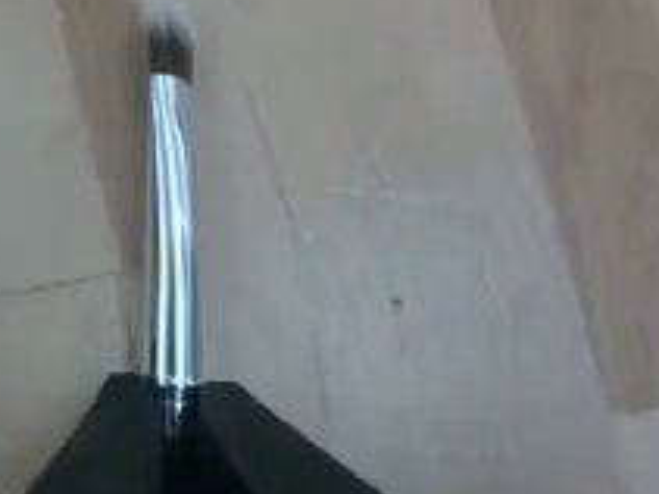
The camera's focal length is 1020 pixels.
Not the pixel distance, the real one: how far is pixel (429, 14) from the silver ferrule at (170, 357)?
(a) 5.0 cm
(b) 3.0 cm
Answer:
a
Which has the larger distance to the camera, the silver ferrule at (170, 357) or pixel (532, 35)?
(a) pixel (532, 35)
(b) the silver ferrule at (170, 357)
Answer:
a
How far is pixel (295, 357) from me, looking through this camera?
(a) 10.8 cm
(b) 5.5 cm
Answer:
a
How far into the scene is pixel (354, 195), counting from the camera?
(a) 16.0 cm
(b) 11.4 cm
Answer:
b
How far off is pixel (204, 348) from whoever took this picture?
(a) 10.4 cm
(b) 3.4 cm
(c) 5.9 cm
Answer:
a
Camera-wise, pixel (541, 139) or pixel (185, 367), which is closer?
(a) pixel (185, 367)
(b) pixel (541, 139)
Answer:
a
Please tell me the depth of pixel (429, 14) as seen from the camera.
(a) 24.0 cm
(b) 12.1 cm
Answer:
b
